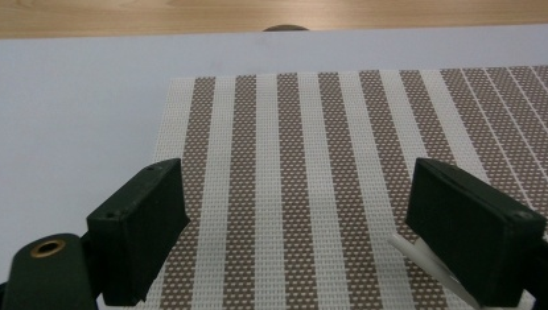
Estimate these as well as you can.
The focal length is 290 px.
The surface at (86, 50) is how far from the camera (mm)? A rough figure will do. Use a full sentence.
In this image, the depth of the surface at (86, 50) is roughly 176mm.

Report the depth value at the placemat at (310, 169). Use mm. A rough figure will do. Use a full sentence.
The placemat at (310, 169) has a depth from the camera of 129mm.

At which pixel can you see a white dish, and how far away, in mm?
I don't see the white dish anywhere in the frame.

